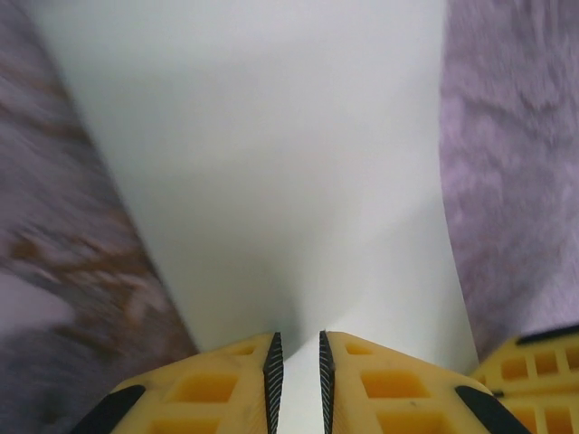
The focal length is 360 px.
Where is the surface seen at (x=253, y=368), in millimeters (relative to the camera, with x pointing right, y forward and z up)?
(-8, 69, -29)

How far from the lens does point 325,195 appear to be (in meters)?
0.098

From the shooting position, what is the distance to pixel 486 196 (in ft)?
0.477

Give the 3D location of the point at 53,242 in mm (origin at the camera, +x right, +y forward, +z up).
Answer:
(-44, 64, -5)

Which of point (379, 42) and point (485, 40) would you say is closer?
point (379, 42)

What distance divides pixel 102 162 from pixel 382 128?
0.251ft

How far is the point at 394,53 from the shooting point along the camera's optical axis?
10.6 cm

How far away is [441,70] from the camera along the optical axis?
119 mm

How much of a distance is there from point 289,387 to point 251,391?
4.3 centimetres

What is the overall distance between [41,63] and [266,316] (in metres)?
0.071

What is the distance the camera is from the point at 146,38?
69mm

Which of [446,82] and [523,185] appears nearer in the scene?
[446,82]

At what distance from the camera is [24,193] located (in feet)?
0.200

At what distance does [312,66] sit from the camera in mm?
91

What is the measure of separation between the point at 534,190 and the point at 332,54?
0.437 ft

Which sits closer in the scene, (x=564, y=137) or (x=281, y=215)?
(x=281, y=215)

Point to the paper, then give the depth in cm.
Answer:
[271,163], 8.8 cm

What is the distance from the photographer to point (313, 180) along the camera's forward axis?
3.75 inches
